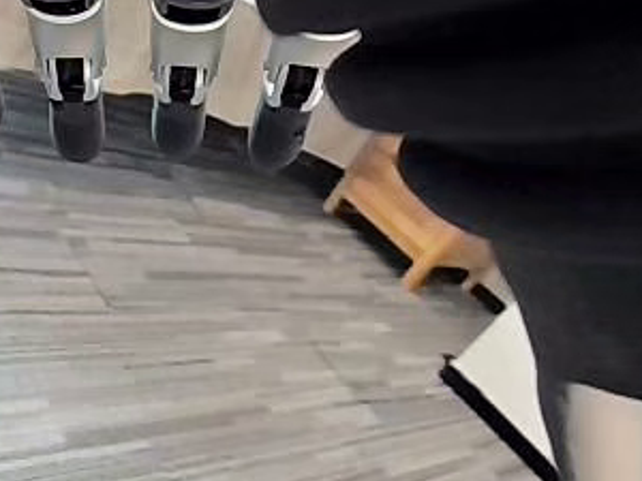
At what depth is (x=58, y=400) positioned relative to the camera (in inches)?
35.17

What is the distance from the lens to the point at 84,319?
1.057 m

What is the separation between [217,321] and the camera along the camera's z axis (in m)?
1.274

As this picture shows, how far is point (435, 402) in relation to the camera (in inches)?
60.21

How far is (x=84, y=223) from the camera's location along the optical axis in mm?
1261

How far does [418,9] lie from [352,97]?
0.68 inches

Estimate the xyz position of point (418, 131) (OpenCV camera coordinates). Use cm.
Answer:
(1.0, -1.2, 7.4)

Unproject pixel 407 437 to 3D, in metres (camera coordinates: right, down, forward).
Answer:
(0.166, 0.396, 1.357)

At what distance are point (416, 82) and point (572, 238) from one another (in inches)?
0.92

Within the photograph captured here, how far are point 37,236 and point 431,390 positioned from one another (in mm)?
952

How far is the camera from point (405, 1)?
60 millimetres

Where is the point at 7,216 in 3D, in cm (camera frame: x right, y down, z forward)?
(-58.6, -4.4, 113.0)

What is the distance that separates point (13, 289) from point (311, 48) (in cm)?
100.3

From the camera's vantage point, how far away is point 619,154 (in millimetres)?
68

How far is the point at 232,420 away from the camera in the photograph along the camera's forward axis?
1090 millimetres

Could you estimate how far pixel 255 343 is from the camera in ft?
4.238

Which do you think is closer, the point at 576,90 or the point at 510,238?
the point at 576,90

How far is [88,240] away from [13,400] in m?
0.439
